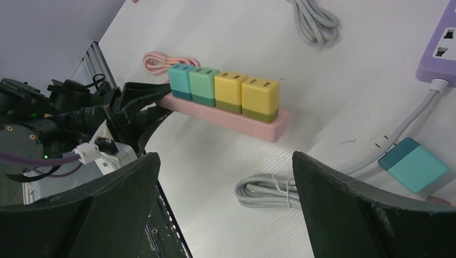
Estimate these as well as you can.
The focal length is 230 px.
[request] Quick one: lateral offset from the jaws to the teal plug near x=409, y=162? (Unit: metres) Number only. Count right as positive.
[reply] +0.188
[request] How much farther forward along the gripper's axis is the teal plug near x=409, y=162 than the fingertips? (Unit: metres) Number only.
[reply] 0.041
